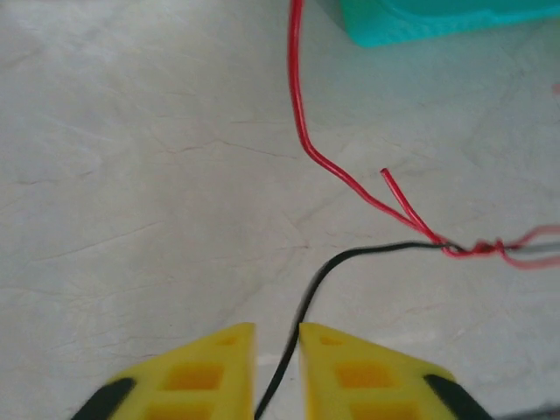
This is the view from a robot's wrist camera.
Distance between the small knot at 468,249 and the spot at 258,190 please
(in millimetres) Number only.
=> 176
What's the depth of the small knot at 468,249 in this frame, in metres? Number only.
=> 0.28
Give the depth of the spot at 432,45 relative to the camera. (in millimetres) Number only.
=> 277
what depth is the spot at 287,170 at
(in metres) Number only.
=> 0.26
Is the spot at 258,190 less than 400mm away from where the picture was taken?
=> yes
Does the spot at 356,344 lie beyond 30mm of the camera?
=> yes
